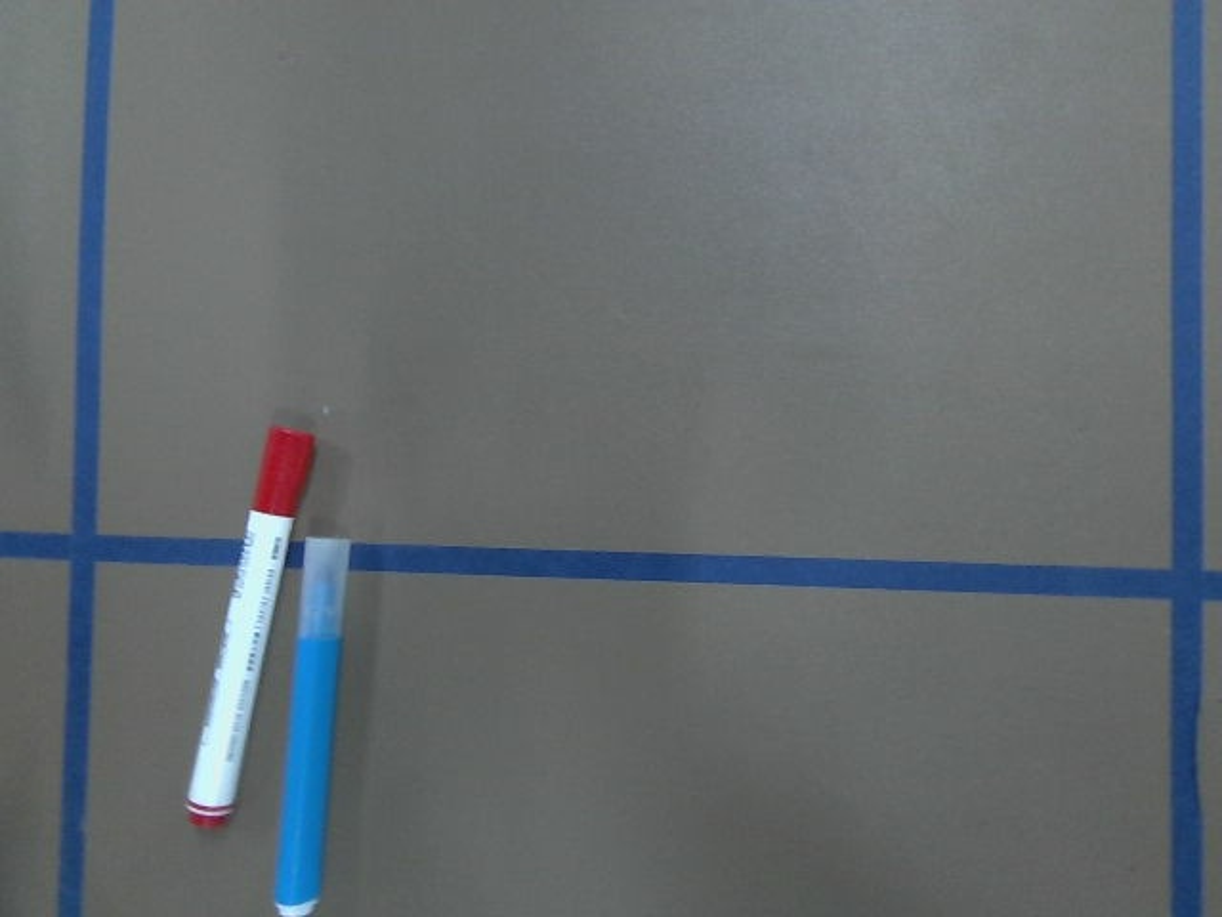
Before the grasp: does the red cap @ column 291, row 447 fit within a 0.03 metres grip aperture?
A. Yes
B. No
A
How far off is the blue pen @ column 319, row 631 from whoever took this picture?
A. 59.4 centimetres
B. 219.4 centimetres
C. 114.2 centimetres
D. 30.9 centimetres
D
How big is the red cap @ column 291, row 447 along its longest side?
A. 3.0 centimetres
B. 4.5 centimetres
A
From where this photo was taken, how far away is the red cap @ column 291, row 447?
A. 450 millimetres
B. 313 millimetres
B
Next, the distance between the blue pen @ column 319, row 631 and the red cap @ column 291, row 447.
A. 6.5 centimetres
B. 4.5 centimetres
A
